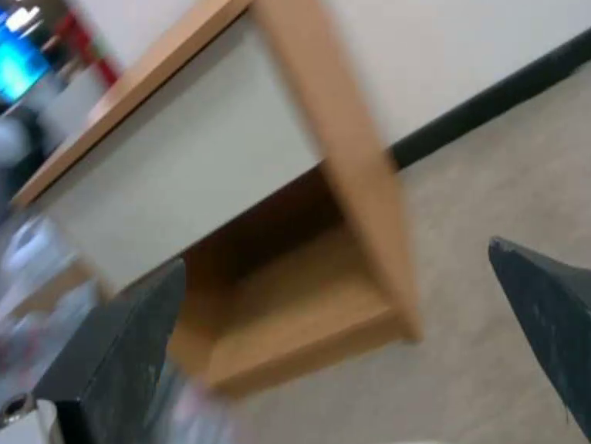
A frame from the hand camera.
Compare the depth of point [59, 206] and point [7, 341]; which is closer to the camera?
point [59, 206]
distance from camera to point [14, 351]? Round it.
34 in
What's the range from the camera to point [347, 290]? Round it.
25 in
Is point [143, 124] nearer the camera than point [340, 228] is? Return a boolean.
true
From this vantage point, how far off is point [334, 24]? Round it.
27 in
